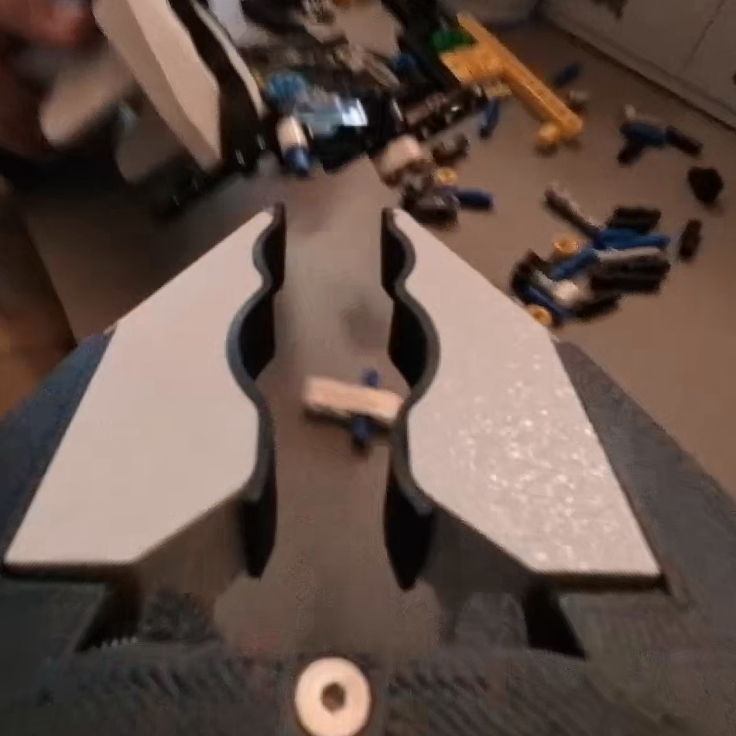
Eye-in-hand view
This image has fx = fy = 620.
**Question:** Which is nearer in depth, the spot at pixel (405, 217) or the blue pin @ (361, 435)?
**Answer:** The spot at pixel (405, 217) sits closer.

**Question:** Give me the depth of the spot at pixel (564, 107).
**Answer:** I'd estimate 265 millimetres.

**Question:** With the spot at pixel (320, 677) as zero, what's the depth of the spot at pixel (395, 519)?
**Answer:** It's 24 millimetres farther away.

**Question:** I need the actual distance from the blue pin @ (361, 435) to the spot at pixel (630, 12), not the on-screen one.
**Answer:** About 240 millimetres, straight-line.

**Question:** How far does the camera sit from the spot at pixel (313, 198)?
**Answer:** It's roughly 250 millimetres from the lens.

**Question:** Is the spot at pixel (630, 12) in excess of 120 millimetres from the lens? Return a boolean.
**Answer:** true

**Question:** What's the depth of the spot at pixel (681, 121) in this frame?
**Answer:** Around 269 millimetres.

